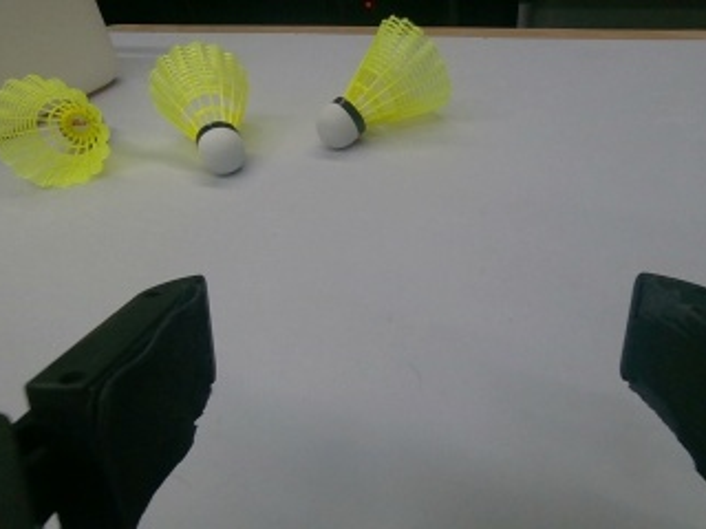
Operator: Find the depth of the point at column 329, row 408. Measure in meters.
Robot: 0.159
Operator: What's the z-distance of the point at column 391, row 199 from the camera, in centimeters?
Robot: 24.9
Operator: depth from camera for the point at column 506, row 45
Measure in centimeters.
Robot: 41.0
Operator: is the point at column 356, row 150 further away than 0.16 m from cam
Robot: yes
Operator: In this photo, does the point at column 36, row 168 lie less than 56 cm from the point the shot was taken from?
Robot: yes
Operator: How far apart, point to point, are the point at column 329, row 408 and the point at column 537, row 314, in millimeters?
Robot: 84
